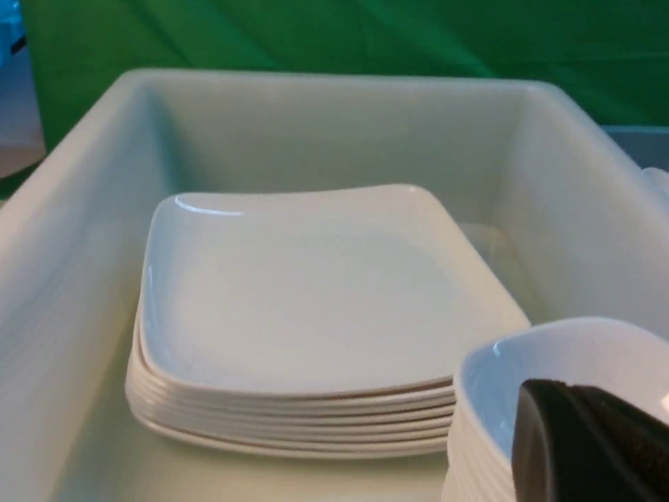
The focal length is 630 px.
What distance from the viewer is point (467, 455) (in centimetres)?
26.7

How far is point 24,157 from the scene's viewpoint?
0.740 m

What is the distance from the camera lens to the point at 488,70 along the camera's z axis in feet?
2.083

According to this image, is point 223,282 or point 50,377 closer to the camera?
point 50,377

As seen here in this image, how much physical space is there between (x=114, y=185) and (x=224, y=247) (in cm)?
9.2

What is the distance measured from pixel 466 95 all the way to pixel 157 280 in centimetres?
32.9

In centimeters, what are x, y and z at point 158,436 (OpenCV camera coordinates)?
(-11.2, 11.8, 40.0)

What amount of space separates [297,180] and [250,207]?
0.130 m

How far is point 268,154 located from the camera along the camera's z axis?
2.049ft

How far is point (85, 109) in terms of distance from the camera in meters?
0.631

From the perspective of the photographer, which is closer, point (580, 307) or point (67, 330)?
point (67, 330)

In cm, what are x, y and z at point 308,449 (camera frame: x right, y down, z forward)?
(-1.5, 11.2, 35.3)

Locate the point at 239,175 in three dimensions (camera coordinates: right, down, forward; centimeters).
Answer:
(-9.6, -7.6, 63.6)

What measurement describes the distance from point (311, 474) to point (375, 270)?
160 mm

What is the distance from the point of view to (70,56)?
0.602 metres

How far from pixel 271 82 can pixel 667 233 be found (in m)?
0.355

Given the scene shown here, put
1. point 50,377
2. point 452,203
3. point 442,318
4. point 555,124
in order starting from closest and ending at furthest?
point 50,377 → point 442,318 → point 555,124 → point 452,203

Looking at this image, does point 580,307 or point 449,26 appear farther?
point 449,26

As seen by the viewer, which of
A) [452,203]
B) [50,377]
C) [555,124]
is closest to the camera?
[50,377]

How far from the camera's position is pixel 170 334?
398mm

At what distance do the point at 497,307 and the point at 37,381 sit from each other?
288 mm

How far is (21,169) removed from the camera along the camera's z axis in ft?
2.331

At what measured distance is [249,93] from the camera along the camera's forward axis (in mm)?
586
